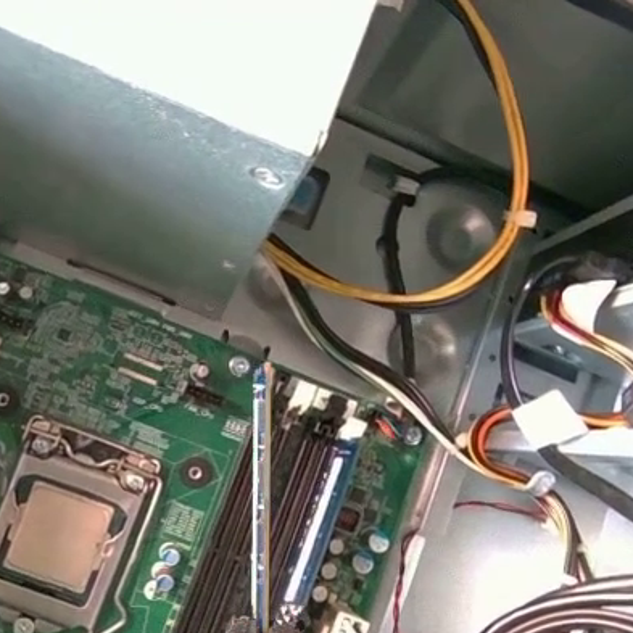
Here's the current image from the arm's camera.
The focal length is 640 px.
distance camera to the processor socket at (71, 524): 227 millimetres
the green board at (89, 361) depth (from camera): 237 millimetres
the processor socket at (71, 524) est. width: 51 millimetres
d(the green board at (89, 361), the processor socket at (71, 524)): 59 millimetres
